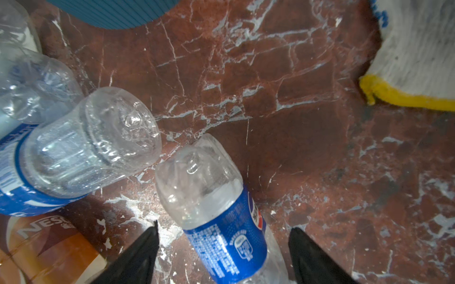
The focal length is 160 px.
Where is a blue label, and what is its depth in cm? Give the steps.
Pixel: (228, 241)
Edges: (201, 259), (264, 220)
Span in pixels = sqrt((264 - 201)**2 + (259 - 220)**2) = 74 px
True span ~ 5.1 cm
Depth = focal length * true span / span in pixels = 160 * 5.1 / 74 = 11.0 cm
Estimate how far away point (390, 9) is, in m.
0.114
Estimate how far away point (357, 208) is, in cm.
13.7
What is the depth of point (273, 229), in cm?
15.0
